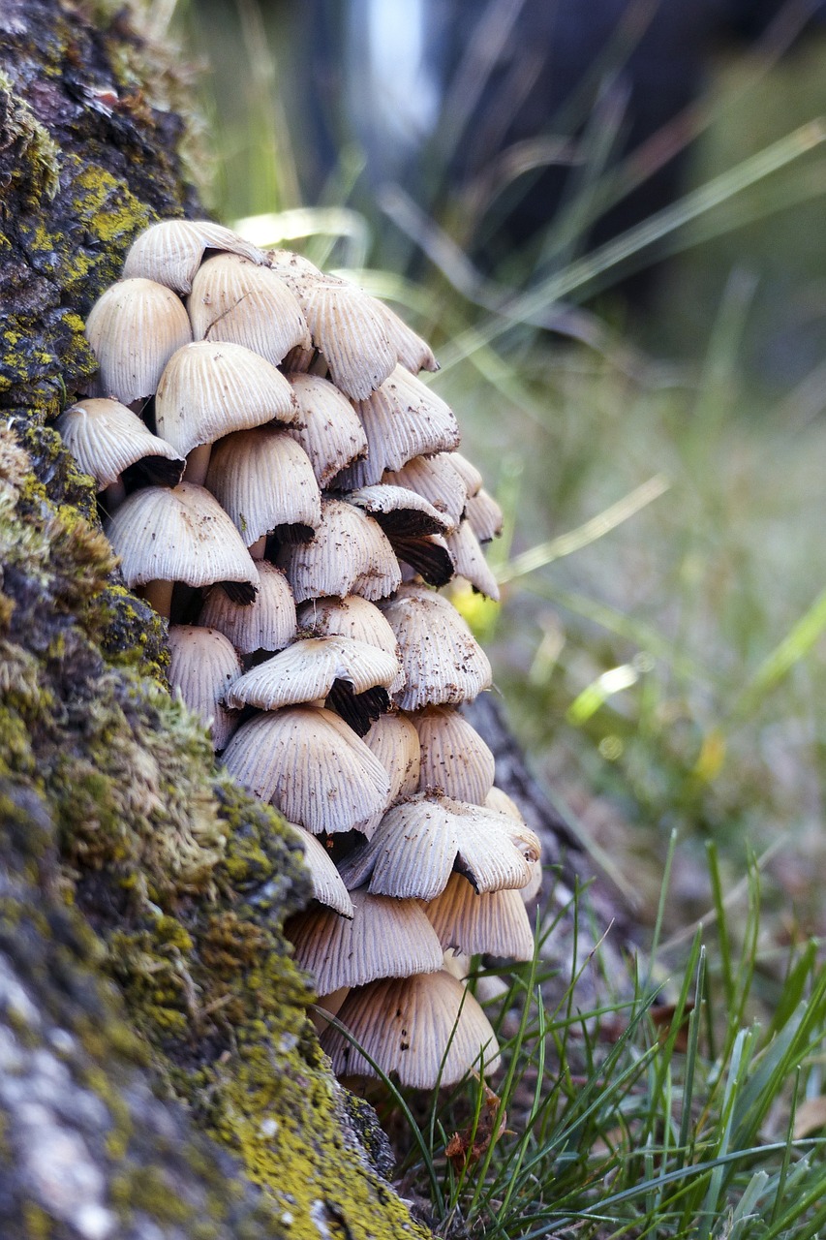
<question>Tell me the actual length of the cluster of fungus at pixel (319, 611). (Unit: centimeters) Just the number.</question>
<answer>13.8</answer>
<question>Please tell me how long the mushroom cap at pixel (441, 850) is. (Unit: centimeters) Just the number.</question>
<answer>3.0</answer>
